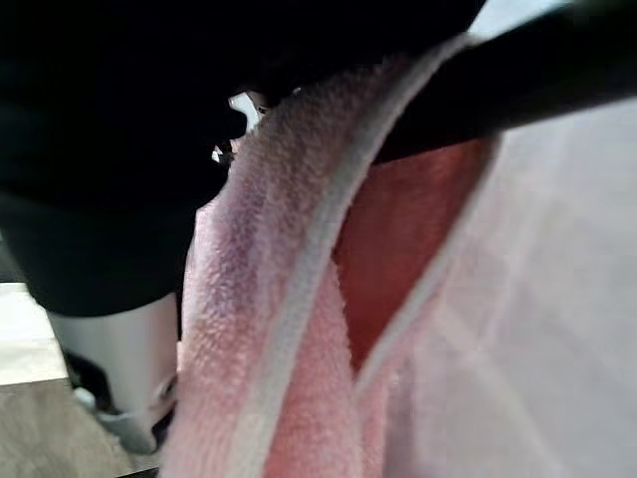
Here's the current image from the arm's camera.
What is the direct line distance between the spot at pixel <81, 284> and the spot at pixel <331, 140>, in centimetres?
Best guess: 6.0 cm.

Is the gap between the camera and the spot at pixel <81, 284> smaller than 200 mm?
Yep.

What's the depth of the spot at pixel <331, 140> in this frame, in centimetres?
About 7.0 cm from the camera.

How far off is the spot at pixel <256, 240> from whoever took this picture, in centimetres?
Somewhere near 7.8 cm.

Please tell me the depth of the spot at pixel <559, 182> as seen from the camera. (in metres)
Looks like 0.137 m.

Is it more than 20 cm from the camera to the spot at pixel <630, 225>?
Nope.

